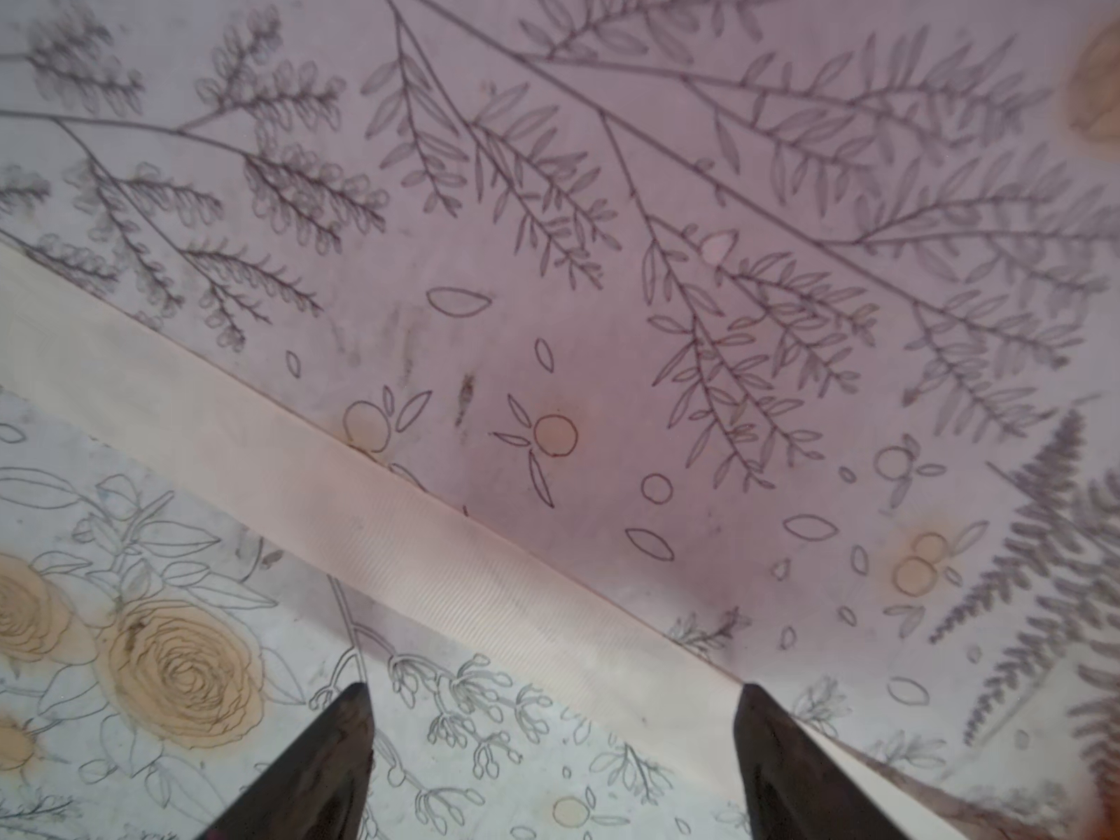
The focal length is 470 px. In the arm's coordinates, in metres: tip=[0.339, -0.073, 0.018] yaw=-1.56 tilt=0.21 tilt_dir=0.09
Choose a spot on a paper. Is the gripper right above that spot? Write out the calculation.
Paper: at (1015, 299)
Spot straight below the gripper: (551, 670)
Offset right in the picture ≈ 0.081 m
Offset up in the picture ≈ 0.075 m
Picture right, in the arm's axes = (cos(yaw), sin(yaw)) = (cos(-1.56), sin(-1.56)) = (0.011, -1.000)
Picture up, in the arm's axes = (-sin(yaw), cos(yaw)) = (1.000, 0.011)
Move = offset right · picture right + offset up · picture up = 0.081 · (0.011, -1.000) + 0.075 · (1.000, 0.011) = (0.076, -0.080) m
Target = tip + move = (0.339, -0.073) + (0.076, -0.080) = (0.415, -0.153) m
Length of the move = √(0.076² + (-0.080)²) = 0.110 m
Lined up (within 0.02 m)? 0.110 ≥ 0.02, so no
